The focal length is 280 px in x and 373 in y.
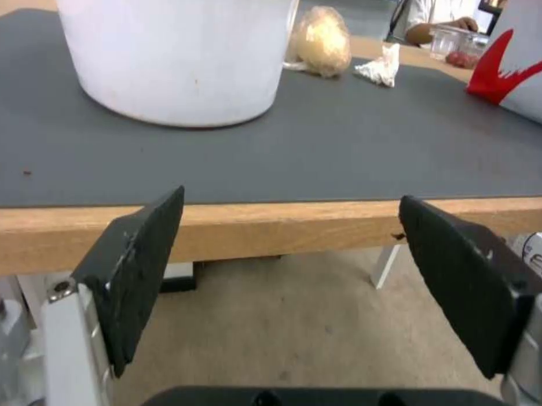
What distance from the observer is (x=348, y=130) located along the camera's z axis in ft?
0.91

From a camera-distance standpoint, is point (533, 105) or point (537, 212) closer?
point (537, 212)

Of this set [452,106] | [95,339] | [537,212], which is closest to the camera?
[95,339]

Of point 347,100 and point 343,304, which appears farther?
point 343,304

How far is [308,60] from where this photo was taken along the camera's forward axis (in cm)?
38.5

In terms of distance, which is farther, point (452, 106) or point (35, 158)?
point (452, 106)

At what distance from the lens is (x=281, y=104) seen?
11.61 inches

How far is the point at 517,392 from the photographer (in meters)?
0.07

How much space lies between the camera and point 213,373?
2.875ft

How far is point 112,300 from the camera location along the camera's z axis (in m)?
0.07

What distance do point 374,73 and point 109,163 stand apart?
37.6 cm

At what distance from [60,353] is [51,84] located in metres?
0.24

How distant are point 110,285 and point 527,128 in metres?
0.53

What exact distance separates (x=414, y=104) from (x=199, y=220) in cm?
34.5

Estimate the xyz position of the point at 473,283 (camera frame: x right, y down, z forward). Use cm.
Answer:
(6.2, 1.8, 8.5)

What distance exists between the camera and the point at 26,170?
15.5cm

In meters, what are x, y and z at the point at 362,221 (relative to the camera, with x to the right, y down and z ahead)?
(0.061, 0.009, 0.189)

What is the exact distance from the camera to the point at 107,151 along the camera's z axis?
0.599ft

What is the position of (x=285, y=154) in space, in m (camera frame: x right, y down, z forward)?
(0.011, -0.029, 0.223)

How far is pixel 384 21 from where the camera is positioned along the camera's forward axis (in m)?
3.16

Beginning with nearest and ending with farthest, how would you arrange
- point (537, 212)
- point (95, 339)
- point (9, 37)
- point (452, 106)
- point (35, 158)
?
point (95, 339)
point (35, 158)
point (537, 212)
point (9, 37)
point (452, 106)

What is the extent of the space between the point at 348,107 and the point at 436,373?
100.3 centimetres

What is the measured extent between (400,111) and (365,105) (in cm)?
4.9
